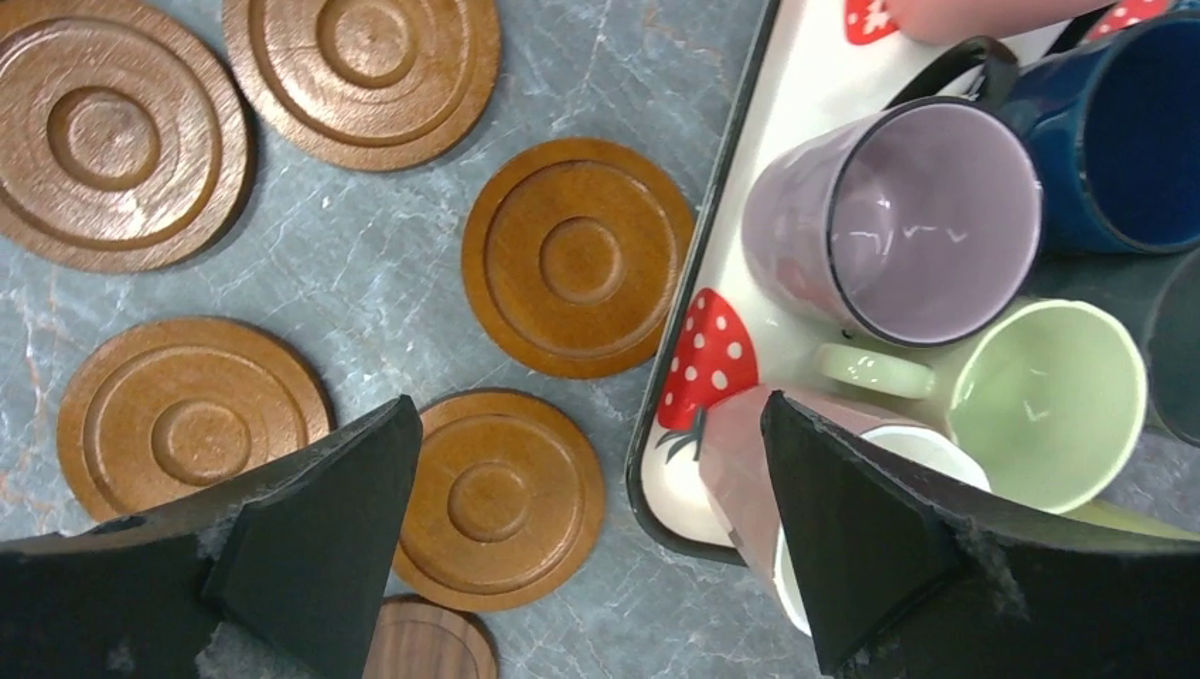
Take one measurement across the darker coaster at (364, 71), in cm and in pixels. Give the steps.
True size ≈ 10.1 cm
Edge pixels: (241, 85), (493, 85)
Apparent size = 493 - 241 = 252 px
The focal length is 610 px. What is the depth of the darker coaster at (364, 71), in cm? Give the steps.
Distance from the camera = focal length · true size / apparent size = 610 · 10.1 / 252 = 24.4 cm
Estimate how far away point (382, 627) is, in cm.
29.7
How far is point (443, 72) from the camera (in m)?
0.259
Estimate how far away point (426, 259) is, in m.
0.279
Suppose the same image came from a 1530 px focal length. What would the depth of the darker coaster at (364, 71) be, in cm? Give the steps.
Distance from the camera = focal length · true size / apparent size = 1530 · 10.1 / 252 = 61.3 cm
